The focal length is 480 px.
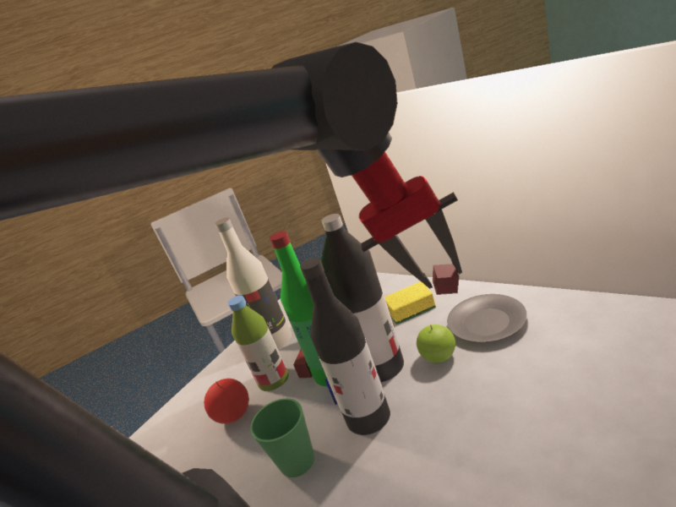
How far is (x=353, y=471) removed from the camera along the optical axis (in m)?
0.718

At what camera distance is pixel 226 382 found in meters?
0.878

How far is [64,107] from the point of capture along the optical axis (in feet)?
1.035

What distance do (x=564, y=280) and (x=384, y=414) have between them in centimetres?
62.0

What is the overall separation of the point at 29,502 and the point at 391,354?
0.604m

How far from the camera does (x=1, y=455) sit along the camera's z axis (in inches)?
11.96

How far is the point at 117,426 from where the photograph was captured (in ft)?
7.949

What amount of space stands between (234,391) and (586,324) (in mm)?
627

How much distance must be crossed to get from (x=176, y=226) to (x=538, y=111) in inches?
71.29

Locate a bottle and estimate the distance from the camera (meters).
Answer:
(345, 356), 0.699 meters

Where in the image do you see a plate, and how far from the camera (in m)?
(487, 318), 0.923 m

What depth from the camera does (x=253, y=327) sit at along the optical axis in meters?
0.880

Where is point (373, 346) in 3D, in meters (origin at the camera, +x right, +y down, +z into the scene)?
(0.061, 0.160, 0.828)

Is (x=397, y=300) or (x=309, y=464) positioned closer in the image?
(x=309, y=464)

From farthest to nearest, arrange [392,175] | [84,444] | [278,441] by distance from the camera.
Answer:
[278,441] > [392,175] > [84,444]

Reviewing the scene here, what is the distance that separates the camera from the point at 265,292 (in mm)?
1002

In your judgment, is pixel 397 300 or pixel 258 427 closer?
pixel 258 427

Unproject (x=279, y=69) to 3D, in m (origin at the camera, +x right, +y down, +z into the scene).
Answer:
(-0.054, -0.168, 0.444)

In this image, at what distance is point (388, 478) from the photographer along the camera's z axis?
2.261 feet
